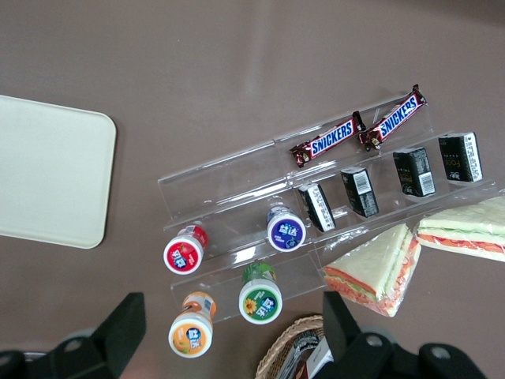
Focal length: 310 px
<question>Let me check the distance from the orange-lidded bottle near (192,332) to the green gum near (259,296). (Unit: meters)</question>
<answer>0.097</answer>
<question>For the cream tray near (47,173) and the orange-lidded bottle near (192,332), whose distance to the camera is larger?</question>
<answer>cream tray</answer>
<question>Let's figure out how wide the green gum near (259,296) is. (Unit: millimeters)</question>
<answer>53</answer>
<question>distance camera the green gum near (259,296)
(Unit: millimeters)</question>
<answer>382</answer>
